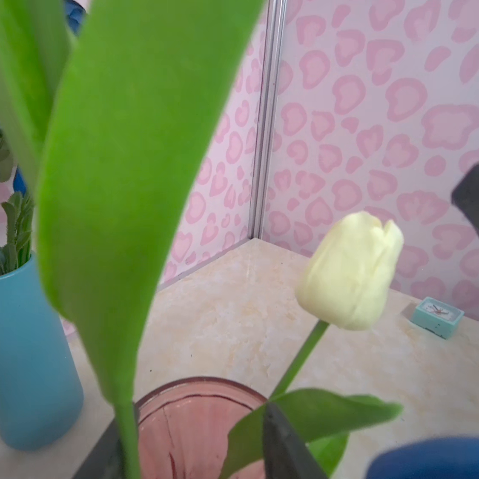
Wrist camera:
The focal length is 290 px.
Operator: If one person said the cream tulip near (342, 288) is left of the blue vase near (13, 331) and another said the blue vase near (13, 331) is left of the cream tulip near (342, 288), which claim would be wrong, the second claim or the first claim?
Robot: the first claim
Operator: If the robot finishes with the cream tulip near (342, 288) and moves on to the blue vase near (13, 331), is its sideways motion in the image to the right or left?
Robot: left
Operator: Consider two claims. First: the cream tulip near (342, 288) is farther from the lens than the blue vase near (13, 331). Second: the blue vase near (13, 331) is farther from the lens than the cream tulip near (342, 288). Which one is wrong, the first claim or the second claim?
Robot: the first claim
